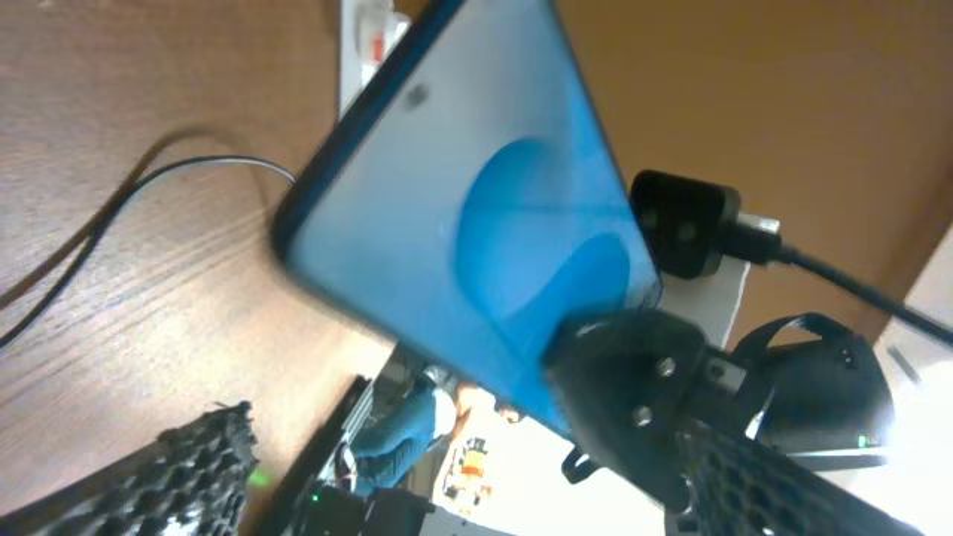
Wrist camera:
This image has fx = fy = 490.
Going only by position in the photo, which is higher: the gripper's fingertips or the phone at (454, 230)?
The phone at (454, 230).
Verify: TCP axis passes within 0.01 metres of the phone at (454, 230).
No.
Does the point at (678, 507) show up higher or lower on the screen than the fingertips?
Lower.
